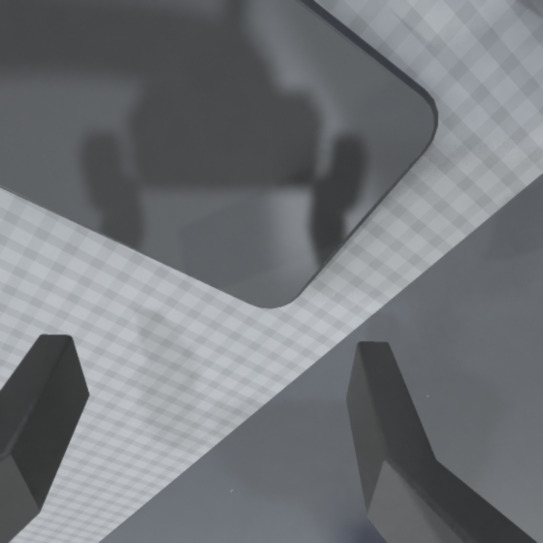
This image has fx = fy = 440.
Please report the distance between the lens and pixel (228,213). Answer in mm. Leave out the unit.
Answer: 112
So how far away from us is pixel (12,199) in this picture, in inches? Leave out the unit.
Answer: 4.6
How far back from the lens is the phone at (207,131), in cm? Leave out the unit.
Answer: 9.9
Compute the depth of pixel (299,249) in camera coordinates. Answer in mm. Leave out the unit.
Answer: 119
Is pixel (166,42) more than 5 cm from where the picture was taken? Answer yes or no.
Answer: Yes.
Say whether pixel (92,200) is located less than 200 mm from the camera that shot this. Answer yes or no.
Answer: Yes.
